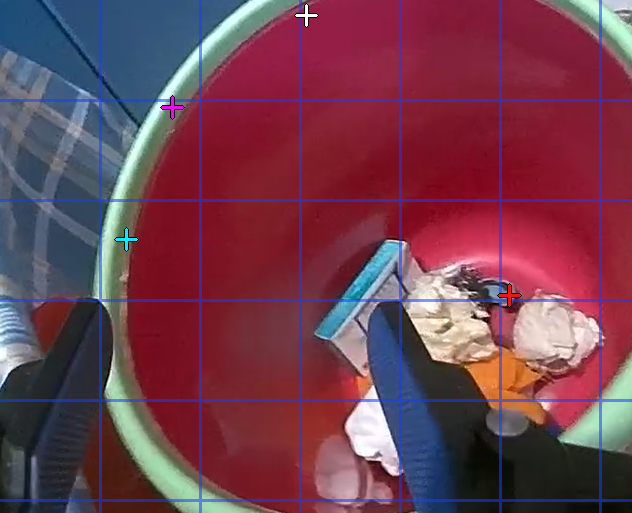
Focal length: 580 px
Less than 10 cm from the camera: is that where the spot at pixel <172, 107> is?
no

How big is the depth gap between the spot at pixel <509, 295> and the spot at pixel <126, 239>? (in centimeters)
Around 14.2 cm, I think.

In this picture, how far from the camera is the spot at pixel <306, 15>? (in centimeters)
It's roughly 26.2 cm from the lens.

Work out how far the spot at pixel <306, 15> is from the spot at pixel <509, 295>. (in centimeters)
Roughly 24.5 cm in a straight line.

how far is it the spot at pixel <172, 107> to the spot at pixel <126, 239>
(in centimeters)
Roughly 6.8 cm in a straight line.

